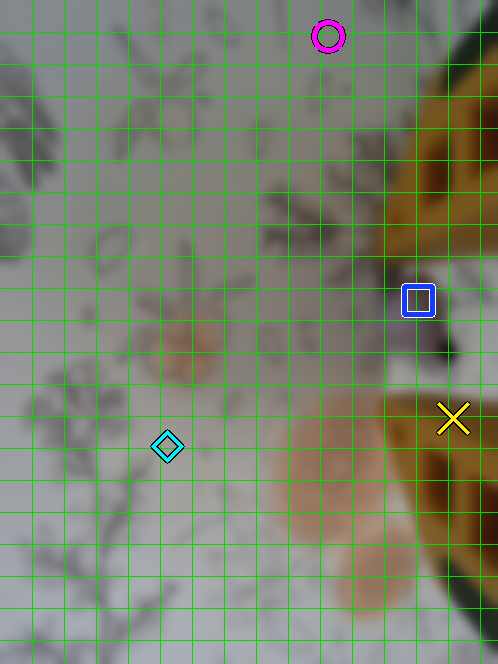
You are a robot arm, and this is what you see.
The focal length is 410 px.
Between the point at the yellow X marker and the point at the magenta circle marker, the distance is 7.3cm.
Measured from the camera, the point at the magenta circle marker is 7.5cm away.
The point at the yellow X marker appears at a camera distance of 7.1cm.
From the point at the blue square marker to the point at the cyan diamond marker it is 6.2cm.
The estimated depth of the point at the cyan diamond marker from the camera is 8.2cm.
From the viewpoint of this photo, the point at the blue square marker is 8.9cm away.
